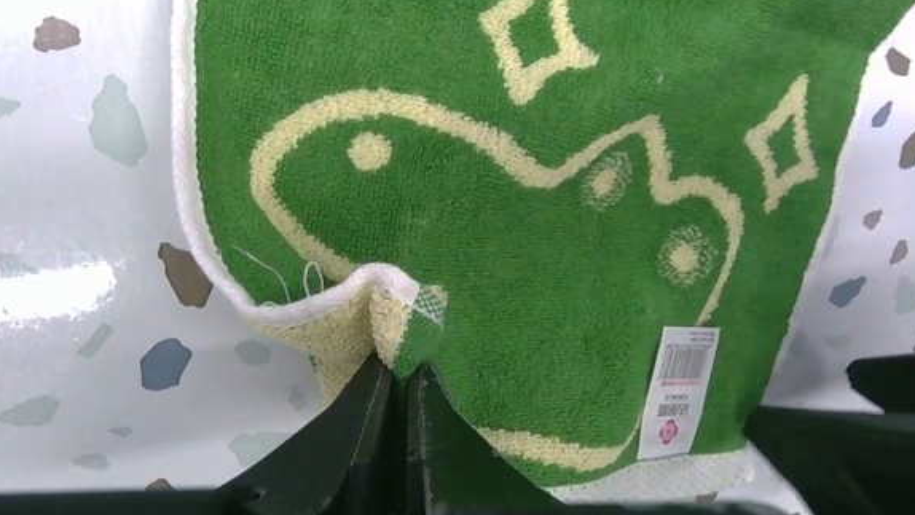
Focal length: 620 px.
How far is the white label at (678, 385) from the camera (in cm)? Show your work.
True span ≈ 4.8 cm
Opposite edges: (663, 457), (691, 329)
Span in pixels = √((691 - 663)² + (457 - 329)²) = 131 px
Depth = focal length · true span / span in pixels = 620 · 4.8 / 131 = 22.7 cm
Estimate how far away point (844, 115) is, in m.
0.222
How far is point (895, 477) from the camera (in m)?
0.170
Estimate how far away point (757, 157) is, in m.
0.212
